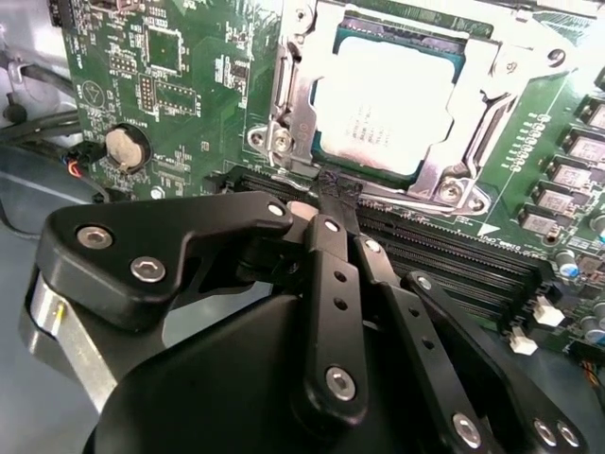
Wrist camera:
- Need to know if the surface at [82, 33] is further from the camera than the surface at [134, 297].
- Yes
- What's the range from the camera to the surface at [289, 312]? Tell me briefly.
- Around 0.084 m.
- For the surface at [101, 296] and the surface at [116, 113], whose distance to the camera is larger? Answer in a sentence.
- That's the surface at [116, 113].
